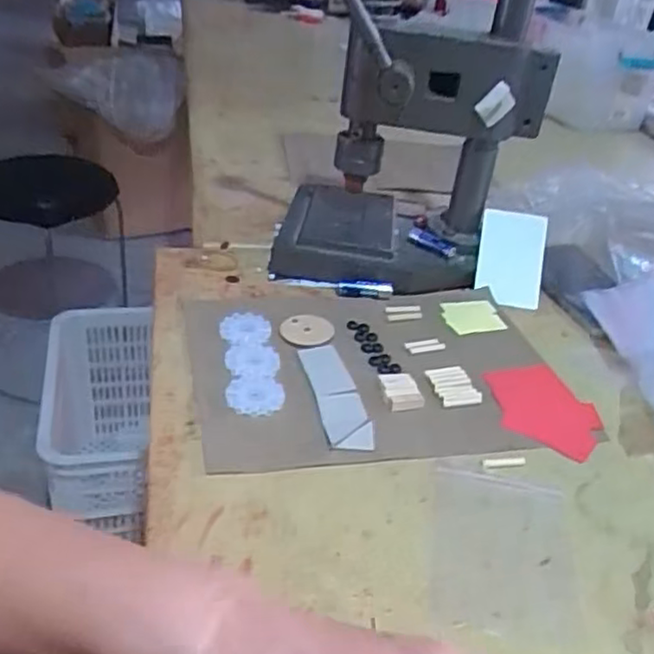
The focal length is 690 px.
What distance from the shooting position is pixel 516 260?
0.65 m

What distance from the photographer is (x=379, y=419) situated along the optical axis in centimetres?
47.6

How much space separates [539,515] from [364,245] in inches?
12.25

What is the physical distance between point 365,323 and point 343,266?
7.4cm

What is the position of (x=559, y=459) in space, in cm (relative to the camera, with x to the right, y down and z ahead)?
(15.5, 8.9, 45.9)

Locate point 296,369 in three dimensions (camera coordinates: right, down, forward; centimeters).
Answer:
(-2.3, 3.2, 50.8)

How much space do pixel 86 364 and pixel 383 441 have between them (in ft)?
3.55

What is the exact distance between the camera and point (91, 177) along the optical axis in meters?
1.38

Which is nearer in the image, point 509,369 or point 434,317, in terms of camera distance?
point 509,369

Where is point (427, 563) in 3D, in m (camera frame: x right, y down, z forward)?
(0.055, 0.130, 0.376)

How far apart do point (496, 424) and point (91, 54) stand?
7.183 ft

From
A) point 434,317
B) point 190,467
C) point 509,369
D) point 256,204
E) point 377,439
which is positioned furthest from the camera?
point 256,204

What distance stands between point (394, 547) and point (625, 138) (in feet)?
3.60

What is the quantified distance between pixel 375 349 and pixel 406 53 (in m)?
0.25

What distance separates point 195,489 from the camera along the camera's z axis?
40.0cm

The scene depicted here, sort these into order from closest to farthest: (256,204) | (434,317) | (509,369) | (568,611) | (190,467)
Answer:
(568,611) → (190,467) → (509,369) → (434,317) → (256,204)

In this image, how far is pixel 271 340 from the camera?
0.54 meters

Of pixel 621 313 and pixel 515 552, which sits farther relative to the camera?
pixel 621 313

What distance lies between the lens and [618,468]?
463mm

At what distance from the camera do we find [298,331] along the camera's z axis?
0.55m

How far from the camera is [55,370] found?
4.607 ft

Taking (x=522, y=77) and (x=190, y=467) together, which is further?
(x=522, y=77)

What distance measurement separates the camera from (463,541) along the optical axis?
0.39m
